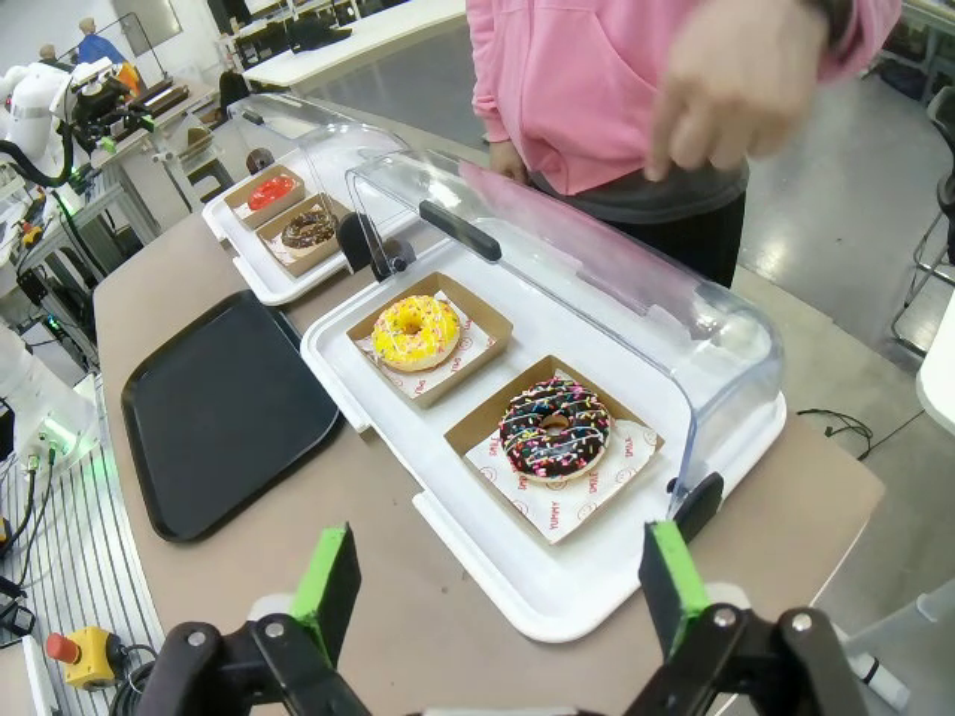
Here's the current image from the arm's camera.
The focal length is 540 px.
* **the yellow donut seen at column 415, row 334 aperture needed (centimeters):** 9.4
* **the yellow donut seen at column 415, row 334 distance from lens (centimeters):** 54.9
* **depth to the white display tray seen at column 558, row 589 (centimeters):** 38.4
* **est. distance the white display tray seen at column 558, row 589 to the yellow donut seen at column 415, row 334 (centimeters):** 29.1
